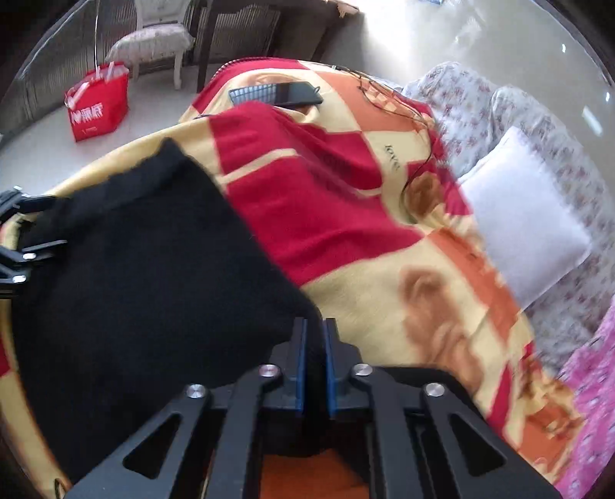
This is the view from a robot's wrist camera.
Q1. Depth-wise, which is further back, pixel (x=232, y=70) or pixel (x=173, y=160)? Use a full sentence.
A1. Of pixel (x=232, y=70) and pixel (x=173, y=160), the one sitting further away is pixel (x=232, y=70).

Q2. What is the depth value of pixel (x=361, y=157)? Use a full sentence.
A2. Pixel (x=361, y=157) is at a depth of 36.5 cm.

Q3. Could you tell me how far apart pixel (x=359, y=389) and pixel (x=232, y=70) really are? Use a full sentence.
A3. Going straight from pixel (x=359, y=389) to pixel (x=232, y=70) covers 59.8 cm.

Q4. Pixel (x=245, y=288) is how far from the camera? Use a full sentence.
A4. In this image, the depth of pixel (x=245, y=288) is roughly 14.5 cm.

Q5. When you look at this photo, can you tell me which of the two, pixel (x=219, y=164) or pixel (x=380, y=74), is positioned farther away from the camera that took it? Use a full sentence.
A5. When pixel (x=219, y=164) and pixel (x=380, y=74) are compared by camera distance, the farther is pixel (x=380, y=74).

